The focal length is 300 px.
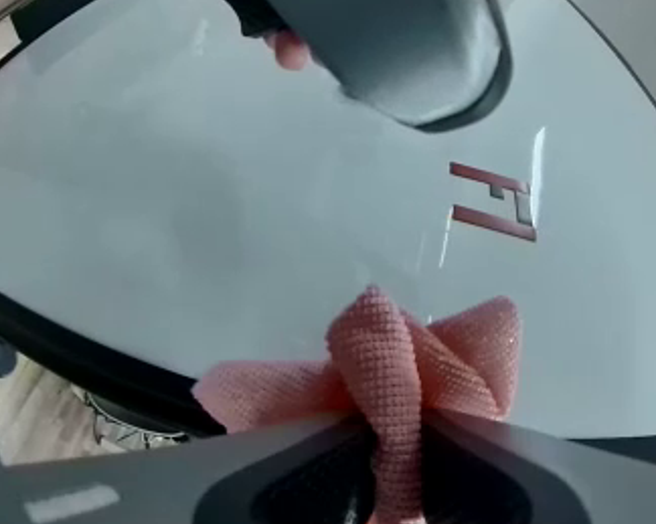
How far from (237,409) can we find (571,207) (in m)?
0.222

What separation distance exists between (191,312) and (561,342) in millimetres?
178

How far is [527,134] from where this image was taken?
0.196m

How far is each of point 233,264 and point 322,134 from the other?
3.86 inches

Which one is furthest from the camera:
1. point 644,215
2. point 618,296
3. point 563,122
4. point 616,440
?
point 563,122

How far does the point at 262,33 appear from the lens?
0.314 feet

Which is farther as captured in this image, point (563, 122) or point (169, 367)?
point (563, 122)

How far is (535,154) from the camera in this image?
18.4 cm

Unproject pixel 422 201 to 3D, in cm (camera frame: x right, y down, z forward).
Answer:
(5.1, -3.4, 16.1)

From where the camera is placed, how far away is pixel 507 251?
0.146m

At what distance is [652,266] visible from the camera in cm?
14.0

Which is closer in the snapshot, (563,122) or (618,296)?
(618,296)

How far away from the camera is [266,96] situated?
20.5 cm

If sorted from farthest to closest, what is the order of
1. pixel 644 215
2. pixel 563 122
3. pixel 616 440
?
pixel 563 122
pixel 644 215
pixel 616 440

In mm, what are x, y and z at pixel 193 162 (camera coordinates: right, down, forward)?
(-80, -57, 175)

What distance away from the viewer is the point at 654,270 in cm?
13.9

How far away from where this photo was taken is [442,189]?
16.6 cm

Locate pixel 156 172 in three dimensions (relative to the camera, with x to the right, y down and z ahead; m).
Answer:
(-0.102, -0.051, 0.172)

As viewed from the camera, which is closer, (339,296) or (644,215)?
(339,296)

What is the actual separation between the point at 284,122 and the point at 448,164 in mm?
109

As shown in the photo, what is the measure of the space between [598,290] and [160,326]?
230 millimetres

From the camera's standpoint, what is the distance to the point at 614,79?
284 mm

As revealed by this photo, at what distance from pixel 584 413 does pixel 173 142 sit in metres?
0.276
